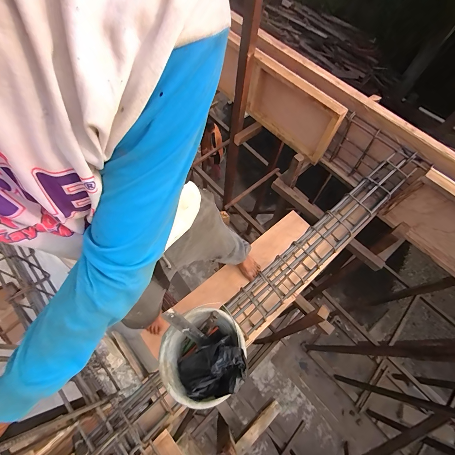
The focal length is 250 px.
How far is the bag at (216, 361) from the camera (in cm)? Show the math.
Endpoints: (186, 393), (242, 349)
Actual span ~ 20.0 cm
Apparent span = sqrt((242 - 186)**2 + (393 - 349)**2) = 71 px
Depth = focal length * actual span / apparent span = 250 * 20.0 / 71 = 70.4 cm
